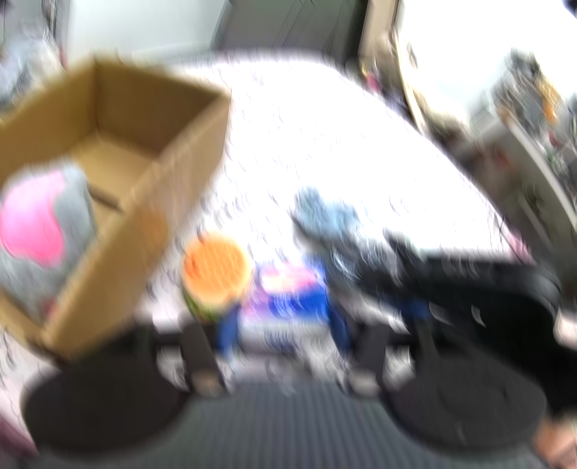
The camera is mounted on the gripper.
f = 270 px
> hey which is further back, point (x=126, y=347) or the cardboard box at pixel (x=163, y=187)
I'd go with the cardboard box at pixel (x=163, y=187).
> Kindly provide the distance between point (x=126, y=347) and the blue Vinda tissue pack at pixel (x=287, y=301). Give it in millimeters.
Roughly 88 mm in a straight line.
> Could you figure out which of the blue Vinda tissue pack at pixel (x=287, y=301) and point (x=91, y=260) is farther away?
I'd go with the blue Vinda tissue pack at pixel (x=287, y=301).
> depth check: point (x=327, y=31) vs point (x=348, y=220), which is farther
Point (x=327, y=31), I'd say.
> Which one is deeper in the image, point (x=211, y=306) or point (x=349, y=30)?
I think point (x=349, y=30).
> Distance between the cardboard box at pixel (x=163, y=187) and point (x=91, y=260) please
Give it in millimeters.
About 58 mm apart.
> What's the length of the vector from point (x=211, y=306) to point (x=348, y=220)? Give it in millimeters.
Close to 155 mm.
